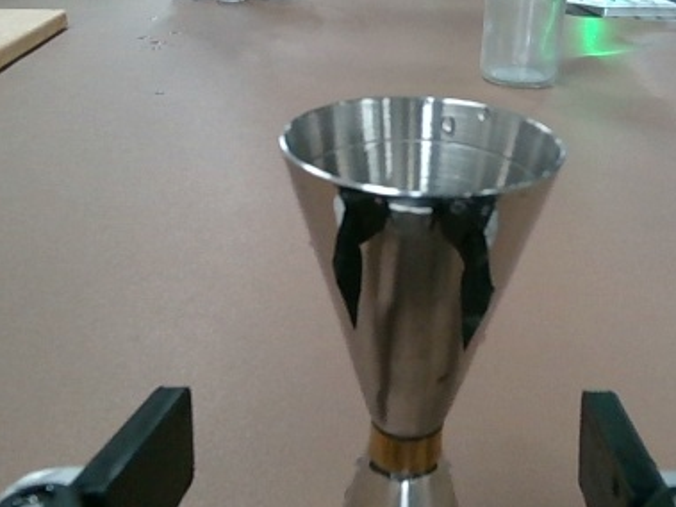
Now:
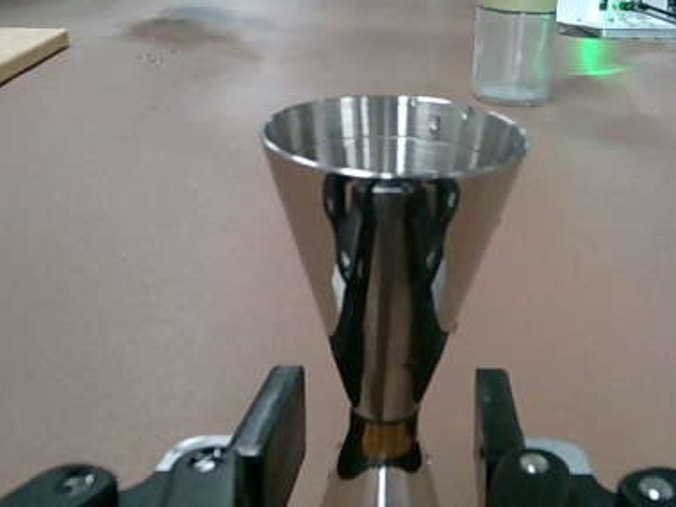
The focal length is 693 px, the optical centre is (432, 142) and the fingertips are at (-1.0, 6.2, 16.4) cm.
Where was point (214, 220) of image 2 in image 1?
[231, 211]
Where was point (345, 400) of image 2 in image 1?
[365, 415]
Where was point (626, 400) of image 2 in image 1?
[655, 396]
